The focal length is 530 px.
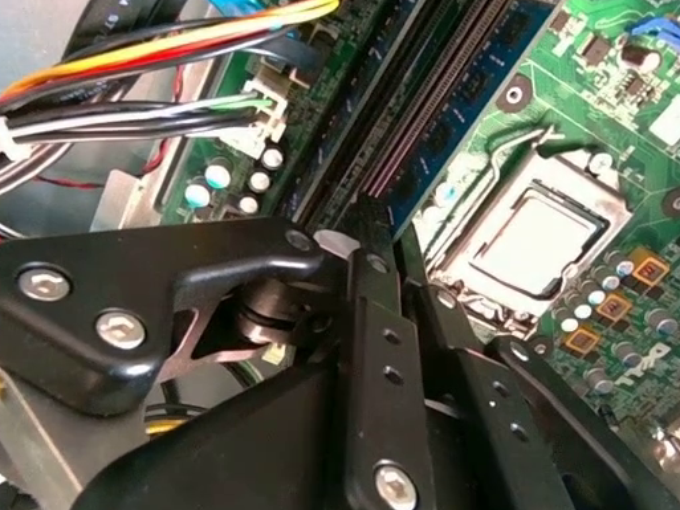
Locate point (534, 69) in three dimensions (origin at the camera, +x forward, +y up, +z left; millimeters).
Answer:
(159, 56, -59)

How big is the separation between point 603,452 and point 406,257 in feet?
0.23

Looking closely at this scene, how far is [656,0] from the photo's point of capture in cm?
15.0

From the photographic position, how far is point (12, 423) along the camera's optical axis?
0.229 feet

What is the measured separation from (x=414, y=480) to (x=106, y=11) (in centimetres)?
10.0

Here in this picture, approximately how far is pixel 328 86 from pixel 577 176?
0.284 feet

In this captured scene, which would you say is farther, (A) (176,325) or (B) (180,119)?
(B) (180,119)

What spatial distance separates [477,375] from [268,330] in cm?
4.5

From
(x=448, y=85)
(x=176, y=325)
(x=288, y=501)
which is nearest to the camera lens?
(x=288, y=501)

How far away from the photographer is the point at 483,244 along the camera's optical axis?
0.18 m

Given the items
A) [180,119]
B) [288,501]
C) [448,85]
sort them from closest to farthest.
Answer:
[288,501] → [180,119] → [448,85]

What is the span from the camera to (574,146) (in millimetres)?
171

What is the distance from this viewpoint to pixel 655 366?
221 mm

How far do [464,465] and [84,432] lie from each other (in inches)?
2.25

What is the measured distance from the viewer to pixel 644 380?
0.23m

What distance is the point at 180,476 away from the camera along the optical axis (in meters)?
0.06

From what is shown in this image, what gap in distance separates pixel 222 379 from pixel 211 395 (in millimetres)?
12

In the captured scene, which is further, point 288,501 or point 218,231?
point 218,231

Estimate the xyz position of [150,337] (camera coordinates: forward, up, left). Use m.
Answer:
(0.074, -0.012, 0.027)

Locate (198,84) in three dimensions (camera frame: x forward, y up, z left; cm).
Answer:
(16.6, 5.4, 4.5)

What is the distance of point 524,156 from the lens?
171mm

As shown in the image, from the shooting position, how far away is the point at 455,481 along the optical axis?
8.0 cm
